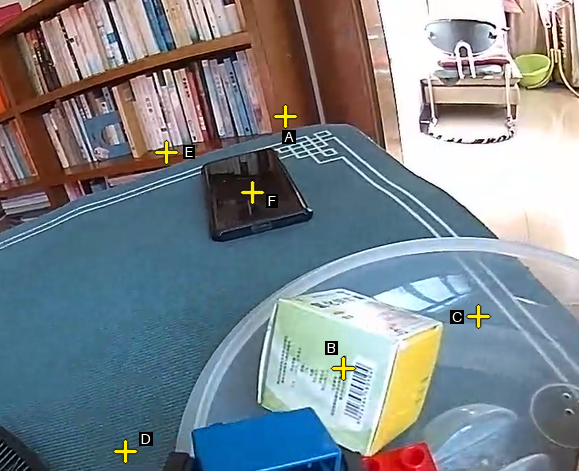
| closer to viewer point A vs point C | point C |
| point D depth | 20.3 cm |
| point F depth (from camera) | 41.0 cm |
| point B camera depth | 15.7 cm |
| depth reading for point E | 123.0 cm |
